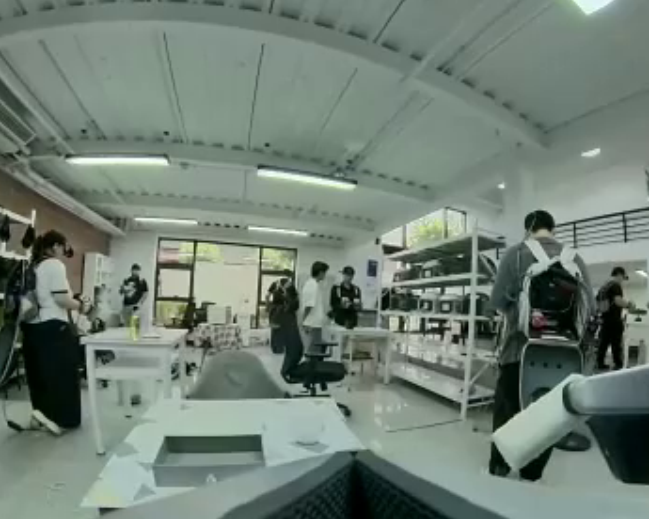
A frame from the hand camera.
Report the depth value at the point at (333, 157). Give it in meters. 3.66 m
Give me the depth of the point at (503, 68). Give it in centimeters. 186 cm
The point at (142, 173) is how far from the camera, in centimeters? 404 cm
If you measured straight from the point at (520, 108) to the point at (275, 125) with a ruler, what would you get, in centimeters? 244 cm
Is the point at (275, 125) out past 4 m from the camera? no
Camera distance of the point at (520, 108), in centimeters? 222 cm
